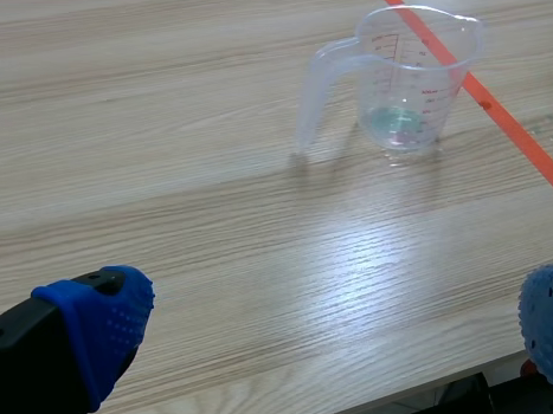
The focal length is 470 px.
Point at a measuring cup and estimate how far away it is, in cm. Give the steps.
Pixel: (407, 88)
Edges: (388, 7), (388, 148)
Size in pixels = 148 - 7 = 141 px
Physical size: about 11.0 cm
Distance = focal length * physical size / size in pixels = 470 * 11.0 / 141 = 36.7 cm
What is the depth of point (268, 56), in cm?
47.9
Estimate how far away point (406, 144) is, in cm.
39.1
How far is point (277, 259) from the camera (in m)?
0.330
